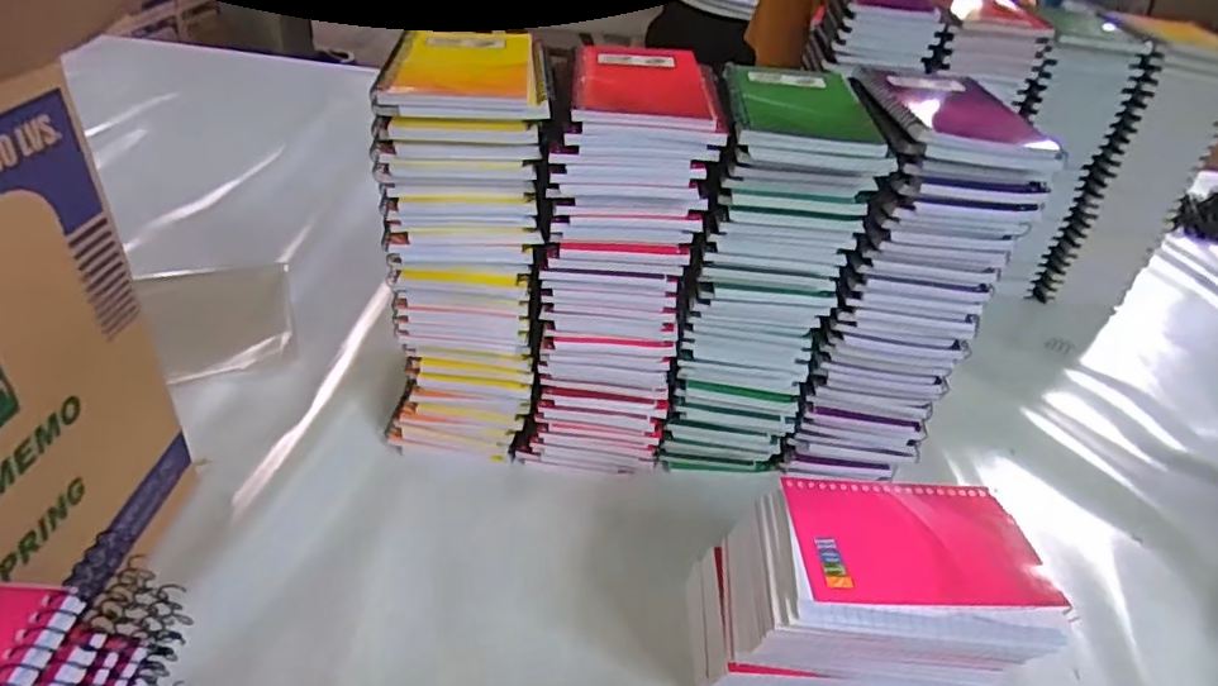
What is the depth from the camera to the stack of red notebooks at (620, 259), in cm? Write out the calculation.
Edges: (658, 48), (568, 467)
True size across the line of sight ~ 30.7 cm
Size in pixels = sqrt((658 - 568)**2 + (467 - 48)**2) = 429 px
Focal length ~ 710 px
Distance from the camera = focal length * true size / size in pixels = 710 * 30.7 / 429 = 50.8 cm
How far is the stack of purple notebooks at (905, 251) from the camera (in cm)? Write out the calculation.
Edges: (959, 75), (885, 480)
True size across the line of sight ~ 30.4 cm
Size in pixels = sqrt((959 - 885)**2 + (480 - 75)**2) = 412 px
Distance from the camera = focal length * true size / size in pixels = 710 * 30.4 / 412 = 52.4 cm
